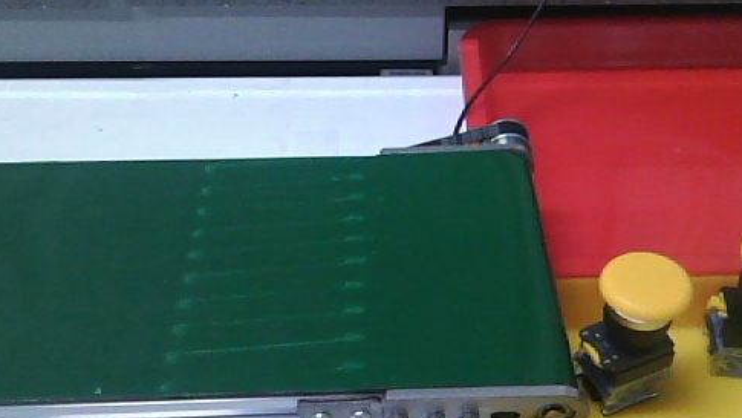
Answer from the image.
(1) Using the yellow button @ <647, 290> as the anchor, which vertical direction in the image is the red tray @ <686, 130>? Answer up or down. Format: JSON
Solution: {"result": "up"}
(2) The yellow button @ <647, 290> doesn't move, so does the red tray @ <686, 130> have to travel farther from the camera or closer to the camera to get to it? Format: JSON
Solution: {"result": "closer"}
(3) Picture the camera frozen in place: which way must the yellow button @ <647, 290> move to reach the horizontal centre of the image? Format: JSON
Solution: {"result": "left"}
